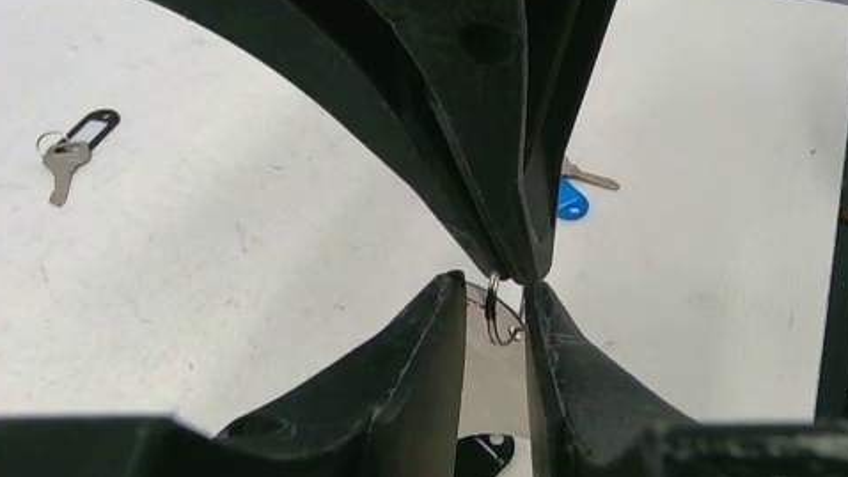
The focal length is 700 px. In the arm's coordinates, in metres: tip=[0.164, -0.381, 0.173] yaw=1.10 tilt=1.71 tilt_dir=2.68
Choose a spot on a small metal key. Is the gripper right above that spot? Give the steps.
Small metal key: pixel (62, 158)
Spot straight below the gripper: (490, 292)
Gap right in the picture ≈ -0.270 m
Gap up in the picture ≈ 0.224 m
Picture right, in the arm's axes = (cos(yaw), sin(yaw)) = (cos(1.10), sin(1.10)) = (0.454, 0.891)
Picture up, in the arm's axes = (-sin(yaw), cos(yaw)) = (-0.891, 0.454)
Move = gap right × picture right + gap up × picture up = -0.270 × (0.454, 0.891) + 0.224 × (-0.891, 0.454) = (-0.322, -0.139) m
New position = tip + move = (0.164, -0.381) + (-0.322, -0.139) = (-0.158, -0.520) m
Length of the move = √((-0.322)² + (-0.139)²) = 0.351 m
Lined up (within 0.02 m)? 0.351 ≥ 0.02, so no
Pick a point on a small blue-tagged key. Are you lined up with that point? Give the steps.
Small blue-tagged key: pixel (575, 195)
Spot straight below the gripper: (490, 292)
Gap right in the picture ≈ 0.037 m
Gap up in the picture ≈ 0.197 m
Picture right, in the arm's axes = (cos(yaw), sin(yaw)) = (cos(1.10), sin(1.10)) = (0.454, 0.891)
Picture up, in the arm's axes = (-sin(yaw), cos(yaw)) = (-0.891, 0.454)
Move = gap right × picture right + gap up × picture up = 0.037 × (0.454, 0.891) + 0.197 × (-0.891, 0.454) = (-0.159, 0.122) m
New position = tip + move = (0.164, -0.381) + (-0.159, 0.122) = (0.005, -0.259) m
Length of the move = √((-0.159)² + 0.122²) = 0.200 m
Lined up (within 0.02 m)? 0.200 ≥ 0.02, so no
